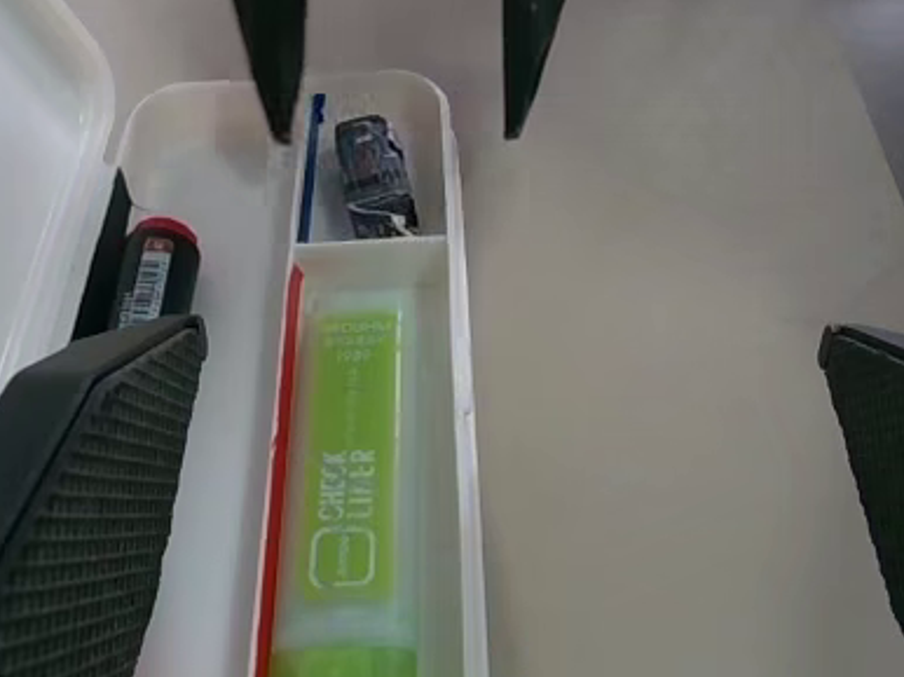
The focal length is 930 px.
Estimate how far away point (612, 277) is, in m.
0.255
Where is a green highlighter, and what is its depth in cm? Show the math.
Location: (343, 673)
Endpoints: (282, 569), (415, 569)
Size in pixels = 415 - 282 = 133 px
Real size ~ 2.6 cm
Distance from the camera = focal length * real size / size in pixels = 930 * 2.6 / 133 = 18.2 cm
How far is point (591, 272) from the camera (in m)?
0.256
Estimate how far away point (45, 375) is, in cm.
7.6
